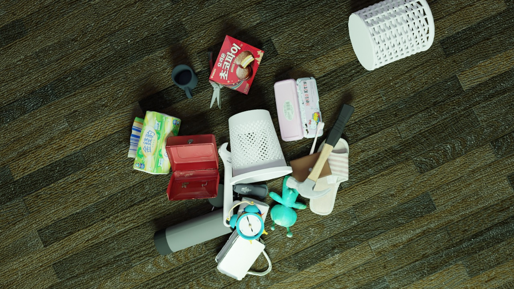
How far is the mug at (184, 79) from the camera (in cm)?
120.8
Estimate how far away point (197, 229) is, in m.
1.155
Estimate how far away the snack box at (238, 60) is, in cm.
121.3
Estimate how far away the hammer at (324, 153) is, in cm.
116.4
